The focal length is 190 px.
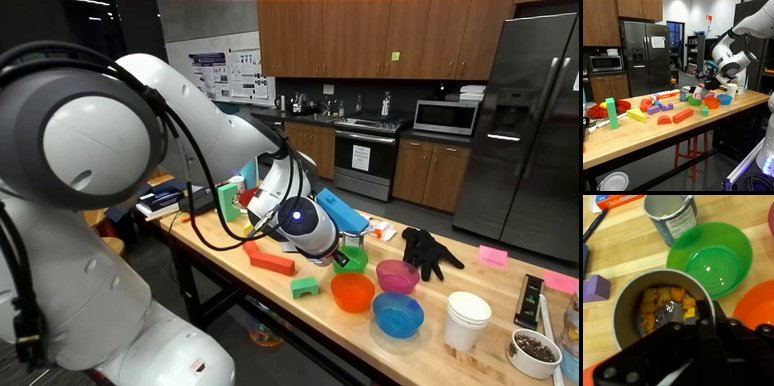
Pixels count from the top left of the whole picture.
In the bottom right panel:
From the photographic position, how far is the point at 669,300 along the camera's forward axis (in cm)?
19.7

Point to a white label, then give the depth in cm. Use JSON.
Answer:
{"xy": [681, 223], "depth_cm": 28.9}

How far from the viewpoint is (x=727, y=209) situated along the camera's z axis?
0.351m

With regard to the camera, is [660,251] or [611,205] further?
[611,205]

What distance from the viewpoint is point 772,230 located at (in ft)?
0.936

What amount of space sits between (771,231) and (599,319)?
0.317m

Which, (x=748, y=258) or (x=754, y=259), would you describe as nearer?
(x=748, y=258)

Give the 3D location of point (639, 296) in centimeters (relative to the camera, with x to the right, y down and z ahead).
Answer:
(-3.9, 0.6, 19.1)

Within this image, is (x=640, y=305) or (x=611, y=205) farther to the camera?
(x=611, y=205)

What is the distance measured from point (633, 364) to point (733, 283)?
0.234m

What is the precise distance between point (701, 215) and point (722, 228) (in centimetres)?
8.6

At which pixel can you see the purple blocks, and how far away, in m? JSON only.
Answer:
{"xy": [599, 288], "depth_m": 0.345}

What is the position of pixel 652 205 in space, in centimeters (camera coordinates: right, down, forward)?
(-4.3, -13.9, 31.6)

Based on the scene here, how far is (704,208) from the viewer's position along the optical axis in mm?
368

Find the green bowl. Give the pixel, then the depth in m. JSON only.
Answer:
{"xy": [715, 269], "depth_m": 0.314}

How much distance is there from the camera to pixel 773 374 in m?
0.076

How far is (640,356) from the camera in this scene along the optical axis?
9.1 centimetres

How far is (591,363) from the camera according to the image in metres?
0.328

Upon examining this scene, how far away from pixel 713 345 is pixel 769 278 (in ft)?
0.740

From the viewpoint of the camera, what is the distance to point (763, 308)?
269 millimetres
